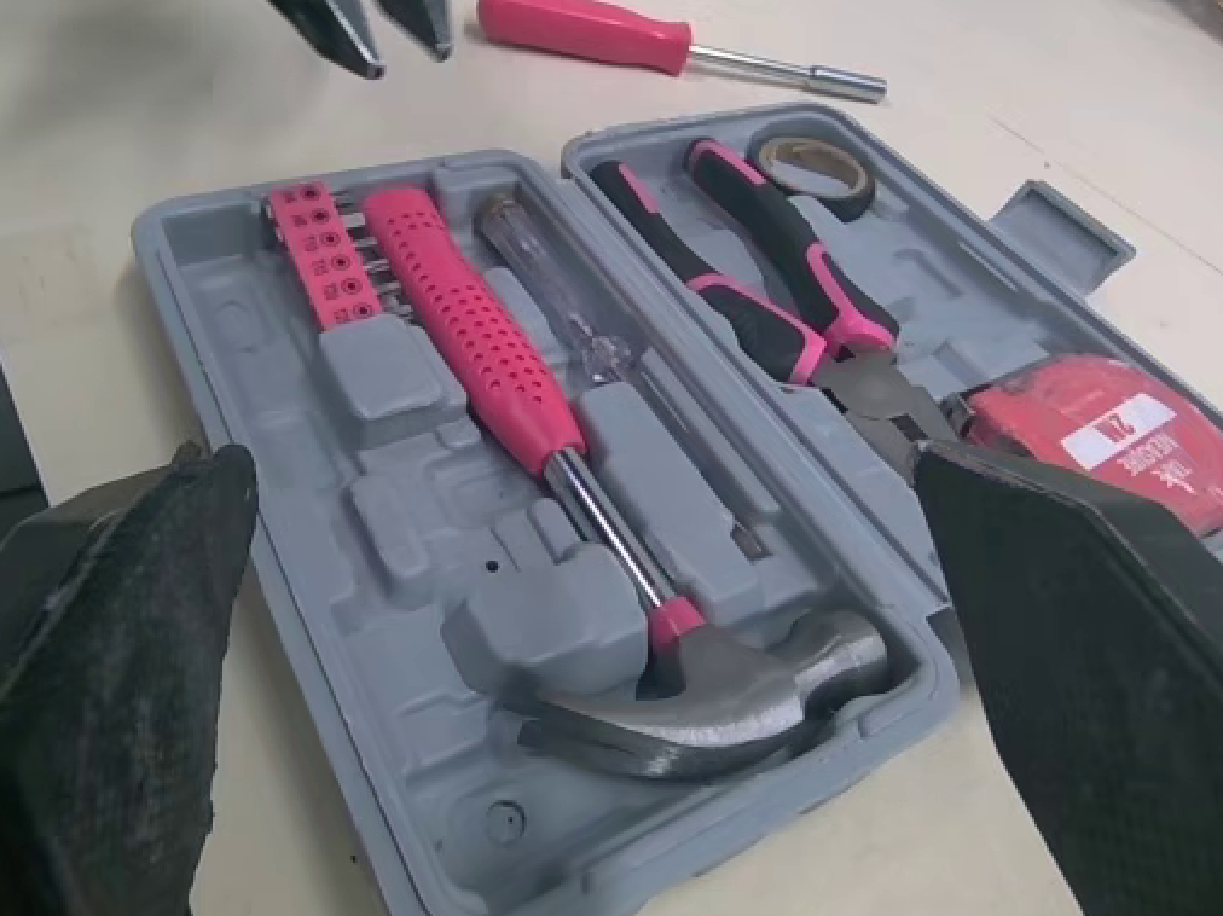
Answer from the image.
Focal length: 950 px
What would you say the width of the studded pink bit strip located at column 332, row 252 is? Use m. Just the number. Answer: 0.017
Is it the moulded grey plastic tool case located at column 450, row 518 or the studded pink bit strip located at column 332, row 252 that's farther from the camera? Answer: studded pink bit strip
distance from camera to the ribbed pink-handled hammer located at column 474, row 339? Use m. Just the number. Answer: 0.232
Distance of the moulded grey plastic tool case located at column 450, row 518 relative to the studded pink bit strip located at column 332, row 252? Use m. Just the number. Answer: 0.085
